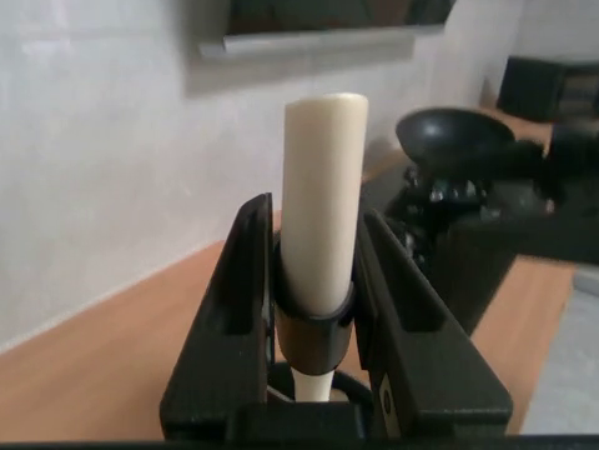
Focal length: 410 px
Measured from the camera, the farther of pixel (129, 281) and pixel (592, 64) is pixel (592, 64).
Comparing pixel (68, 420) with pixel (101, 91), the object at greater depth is pixel (101, 91).
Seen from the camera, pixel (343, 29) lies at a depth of 748 mm.
